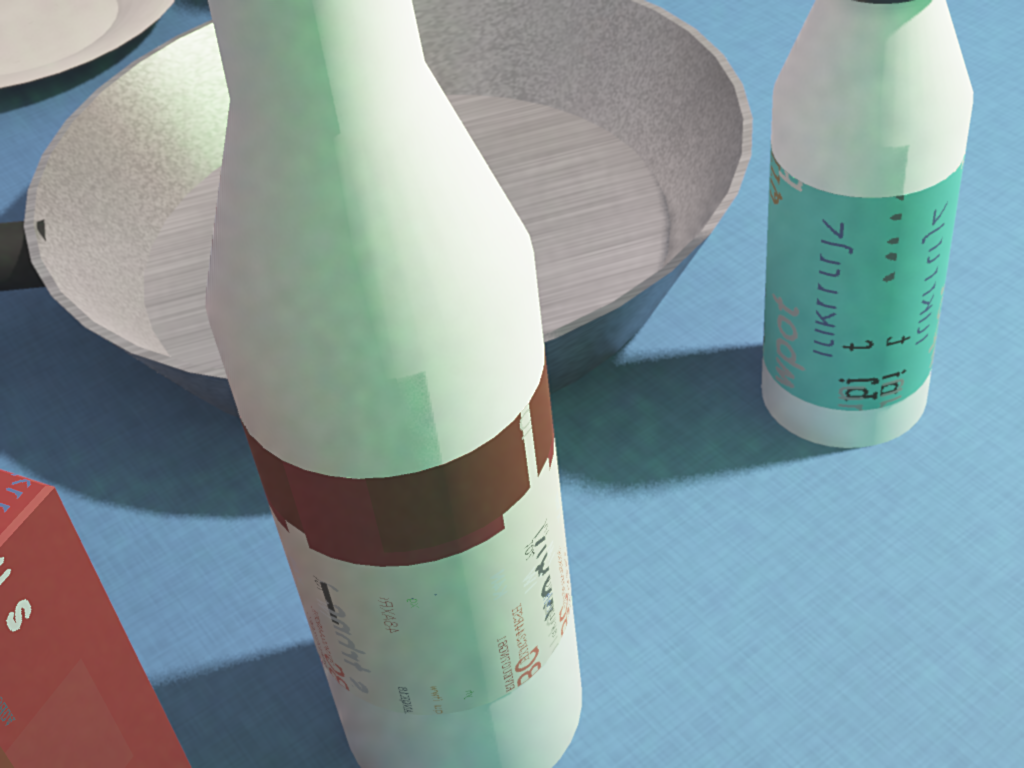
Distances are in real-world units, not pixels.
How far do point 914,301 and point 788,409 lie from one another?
53mm

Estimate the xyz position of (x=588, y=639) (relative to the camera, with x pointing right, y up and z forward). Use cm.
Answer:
(2.0, -6.6, 35.0)

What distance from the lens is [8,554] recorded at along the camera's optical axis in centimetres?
19.2

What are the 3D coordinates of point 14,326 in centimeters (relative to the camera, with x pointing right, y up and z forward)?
(-17.2, 2.0, 46.9)

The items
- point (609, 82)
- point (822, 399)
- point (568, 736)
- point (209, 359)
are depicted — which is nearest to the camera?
point (568, 736)

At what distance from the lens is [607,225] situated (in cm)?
47.1

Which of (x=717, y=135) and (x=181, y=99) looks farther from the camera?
(x=181, y=99)

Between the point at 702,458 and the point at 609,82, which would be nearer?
the point at 702,458

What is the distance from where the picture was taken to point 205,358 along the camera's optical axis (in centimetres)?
44.0

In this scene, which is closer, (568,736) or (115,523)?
(568,736)

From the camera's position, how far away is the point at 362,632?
0.901 ft

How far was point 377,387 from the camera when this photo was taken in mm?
225

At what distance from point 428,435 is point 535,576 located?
0.184 ft

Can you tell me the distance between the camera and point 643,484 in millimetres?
387

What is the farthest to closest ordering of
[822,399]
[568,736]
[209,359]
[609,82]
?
[609,82] → [209,359] → [822,399] → [568,736]

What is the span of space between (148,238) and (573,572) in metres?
0.218

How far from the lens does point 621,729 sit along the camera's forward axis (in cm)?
33.0

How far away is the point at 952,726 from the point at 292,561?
0.162m

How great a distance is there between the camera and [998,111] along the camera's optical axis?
1.657 ft

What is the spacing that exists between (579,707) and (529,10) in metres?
0.298

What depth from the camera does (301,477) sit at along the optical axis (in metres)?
0.246

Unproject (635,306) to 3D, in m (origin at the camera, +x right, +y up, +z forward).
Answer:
(0.036, 0.022, 0.390)

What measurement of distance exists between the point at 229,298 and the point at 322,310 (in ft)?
0.066
